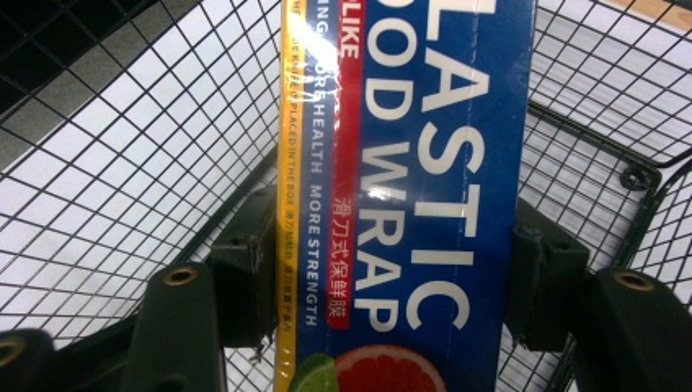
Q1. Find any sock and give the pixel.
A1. can't see any sock

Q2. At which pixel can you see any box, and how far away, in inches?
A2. [408, 196], 2.6 inches

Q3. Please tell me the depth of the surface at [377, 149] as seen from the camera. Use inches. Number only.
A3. 2.6

